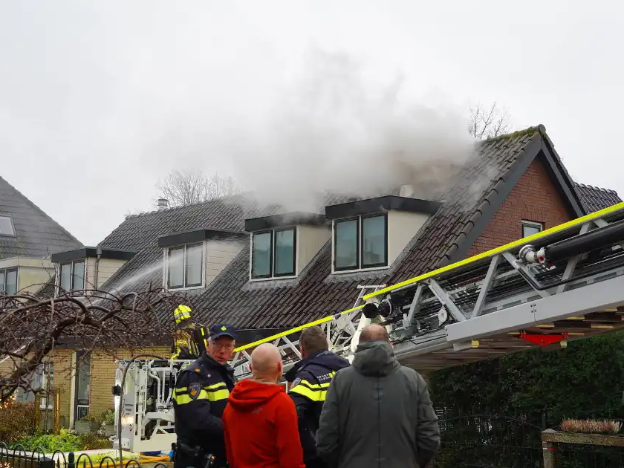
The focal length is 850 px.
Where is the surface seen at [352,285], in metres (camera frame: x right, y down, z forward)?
(0.74, 0.94, 15.47)

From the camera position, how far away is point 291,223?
17540mm

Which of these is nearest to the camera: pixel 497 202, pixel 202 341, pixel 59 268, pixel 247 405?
pixel 247 405

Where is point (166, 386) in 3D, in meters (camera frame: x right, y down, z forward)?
(-2.11, 2.22, 12.50)

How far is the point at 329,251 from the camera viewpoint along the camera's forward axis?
17435 mm

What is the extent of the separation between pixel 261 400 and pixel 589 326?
3544mm

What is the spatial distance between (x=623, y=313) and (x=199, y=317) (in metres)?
12.7

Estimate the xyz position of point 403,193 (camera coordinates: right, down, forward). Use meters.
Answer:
(1.72, -0.77, 16.11)

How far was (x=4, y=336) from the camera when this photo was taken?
647 centimetres

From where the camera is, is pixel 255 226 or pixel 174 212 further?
pixel 174 212

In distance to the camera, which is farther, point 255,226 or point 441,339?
point 255,226

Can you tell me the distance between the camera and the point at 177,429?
631 cm

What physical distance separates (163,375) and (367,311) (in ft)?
16.3

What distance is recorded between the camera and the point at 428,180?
16.4 meters

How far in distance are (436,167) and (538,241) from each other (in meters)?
9.85

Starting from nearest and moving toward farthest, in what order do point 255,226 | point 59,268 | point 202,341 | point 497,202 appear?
point 202,341 → point 497,202 → point 255,226 → point 59,268

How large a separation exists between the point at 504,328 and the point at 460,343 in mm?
610

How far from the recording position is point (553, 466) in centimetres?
972

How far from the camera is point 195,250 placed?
20890 millimetres

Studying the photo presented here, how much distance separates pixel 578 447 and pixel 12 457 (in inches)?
288

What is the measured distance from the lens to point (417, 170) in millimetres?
16315

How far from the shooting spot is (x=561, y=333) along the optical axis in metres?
7.43
